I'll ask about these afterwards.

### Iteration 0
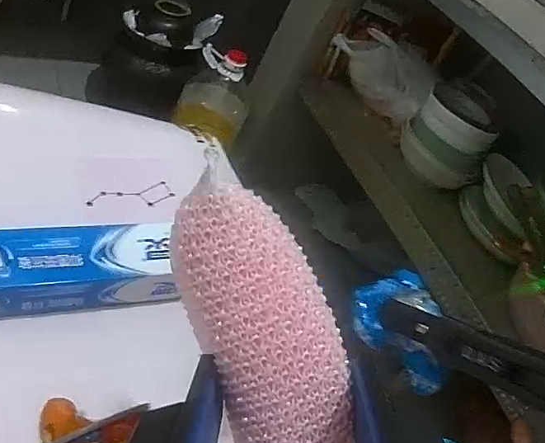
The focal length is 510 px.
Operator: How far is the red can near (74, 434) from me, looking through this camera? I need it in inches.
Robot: 7.5 inches.
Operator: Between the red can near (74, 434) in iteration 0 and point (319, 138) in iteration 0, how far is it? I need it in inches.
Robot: 44.4 inches.

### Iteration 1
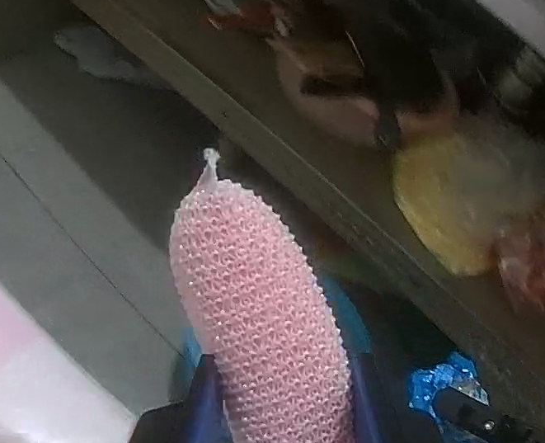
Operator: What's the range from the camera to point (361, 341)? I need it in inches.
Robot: 26.6 inches.
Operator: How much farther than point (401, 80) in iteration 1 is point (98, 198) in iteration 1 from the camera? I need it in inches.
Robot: 11.9 inches.
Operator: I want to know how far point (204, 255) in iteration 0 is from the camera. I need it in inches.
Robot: 4.8 inches.
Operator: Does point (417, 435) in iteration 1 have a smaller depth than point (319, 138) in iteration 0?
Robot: Yes.
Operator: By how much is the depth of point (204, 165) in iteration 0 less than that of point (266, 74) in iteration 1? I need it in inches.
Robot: 8.2 inches.
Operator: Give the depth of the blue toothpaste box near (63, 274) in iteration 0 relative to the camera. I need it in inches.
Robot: 11.5 inches.
